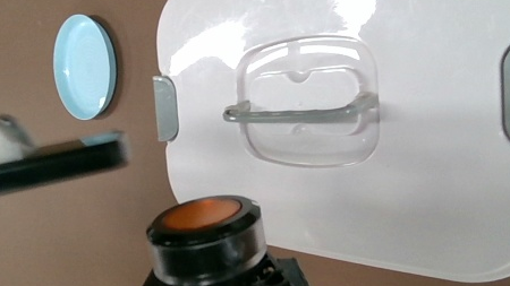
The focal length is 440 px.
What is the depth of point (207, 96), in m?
0.390
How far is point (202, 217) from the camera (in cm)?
13.2
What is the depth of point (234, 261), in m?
0.120
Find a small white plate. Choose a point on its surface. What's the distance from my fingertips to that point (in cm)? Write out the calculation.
Where the fingertips would meet: pixel (227, 279), depth: about 16.4 cm
Small white plate: pixel (84, 59), depth: about 78.0 cm
Forward = object depth - fingertip depth = 78.0 - 16.4 = 61.6 cm
Right of the fingertips: about -29.6 cm
Down from the fingertips: about -16.9 cm
Distance = sqrt(forward^2 + right^2 + down^2) = sqrt(61.6^2 + (-29.6)^2 + (-16.9)^2) = 70.4 cm
